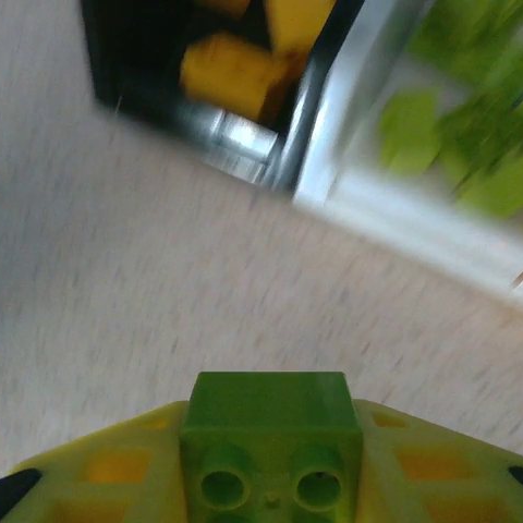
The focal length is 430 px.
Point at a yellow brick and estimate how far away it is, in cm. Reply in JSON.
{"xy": [231, 73], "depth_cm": 20.9}
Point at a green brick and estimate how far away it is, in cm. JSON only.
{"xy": [271, 440], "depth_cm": 7.4}
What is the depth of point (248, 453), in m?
0.075
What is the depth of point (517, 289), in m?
0.181
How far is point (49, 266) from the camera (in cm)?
25.5
